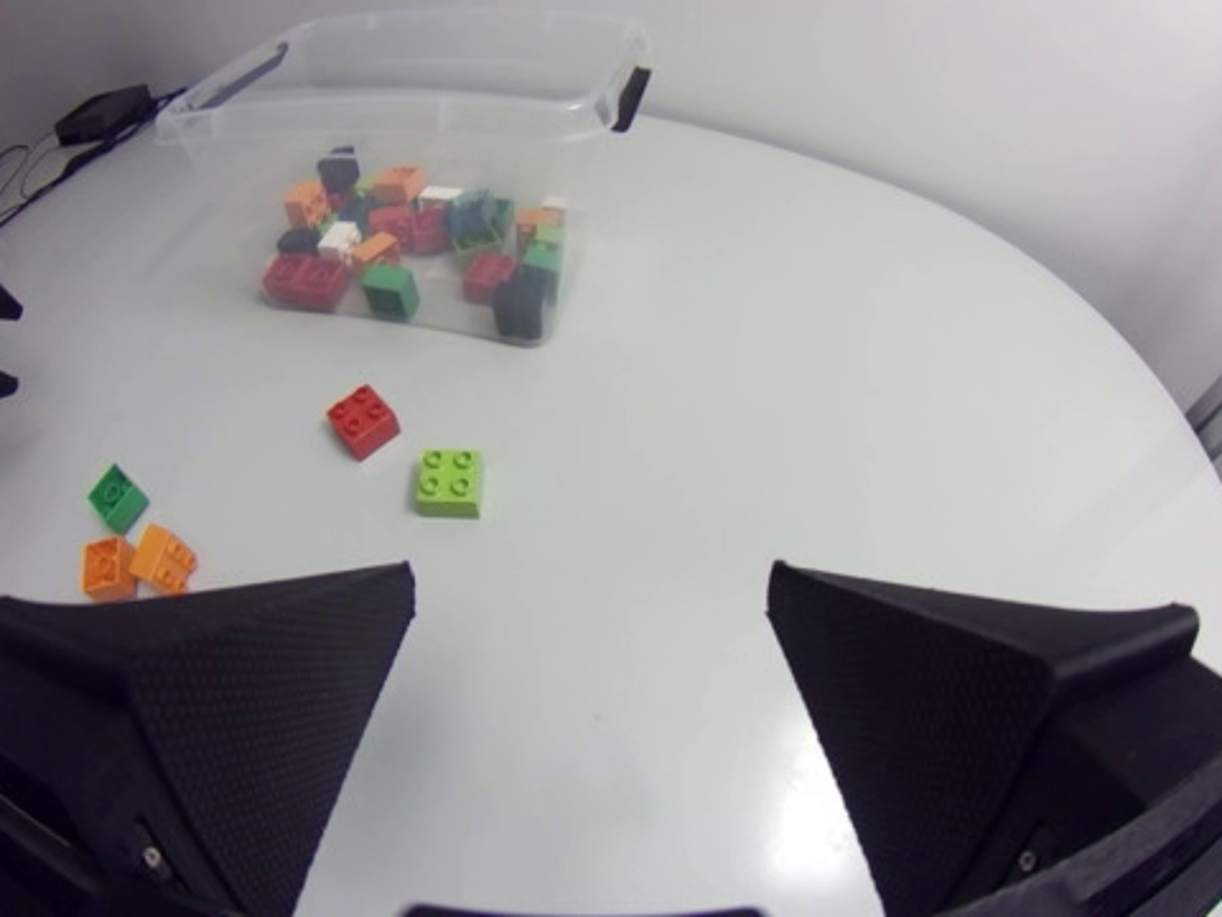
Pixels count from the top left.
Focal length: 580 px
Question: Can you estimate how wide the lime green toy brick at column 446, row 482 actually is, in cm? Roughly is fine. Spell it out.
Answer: four centimetres

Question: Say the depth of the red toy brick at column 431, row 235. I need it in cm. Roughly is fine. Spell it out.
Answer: thirty centimetres

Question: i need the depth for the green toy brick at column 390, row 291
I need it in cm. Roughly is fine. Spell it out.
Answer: thirty-five centimetres

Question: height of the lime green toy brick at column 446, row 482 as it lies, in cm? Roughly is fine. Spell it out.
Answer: two centimetres

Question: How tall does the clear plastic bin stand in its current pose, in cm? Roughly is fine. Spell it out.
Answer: eighteen centimetres

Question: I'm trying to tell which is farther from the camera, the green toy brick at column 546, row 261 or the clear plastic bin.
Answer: the green toy brick

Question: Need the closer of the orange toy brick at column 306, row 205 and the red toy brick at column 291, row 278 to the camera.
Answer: the orange toy brick

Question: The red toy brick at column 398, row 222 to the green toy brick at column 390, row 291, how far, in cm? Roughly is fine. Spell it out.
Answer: six centimetres

